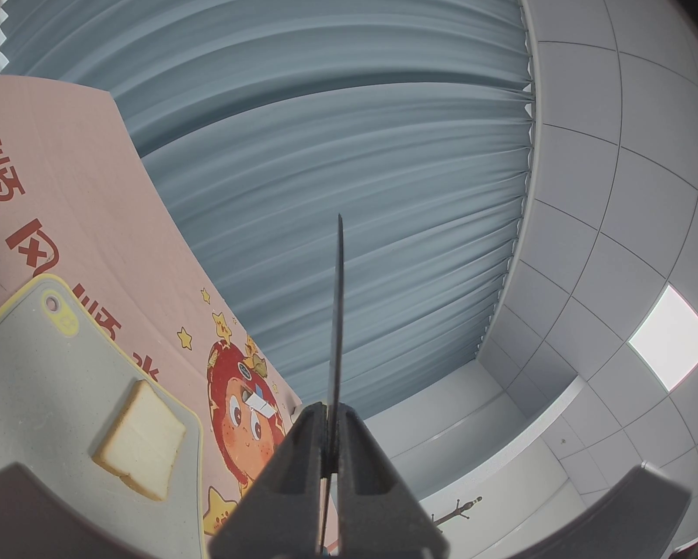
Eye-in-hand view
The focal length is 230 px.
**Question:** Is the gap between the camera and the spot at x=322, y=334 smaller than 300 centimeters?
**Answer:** Yep

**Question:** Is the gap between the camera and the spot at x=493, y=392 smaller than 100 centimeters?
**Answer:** Nope

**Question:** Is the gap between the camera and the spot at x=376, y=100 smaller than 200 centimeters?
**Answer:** Yep

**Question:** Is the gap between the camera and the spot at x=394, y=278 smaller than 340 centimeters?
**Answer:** Yep

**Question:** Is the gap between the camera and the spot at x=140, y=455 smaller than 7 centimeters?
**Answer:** Nope

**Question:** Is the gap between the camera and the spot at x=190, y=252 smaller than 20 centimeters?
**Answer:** Nope

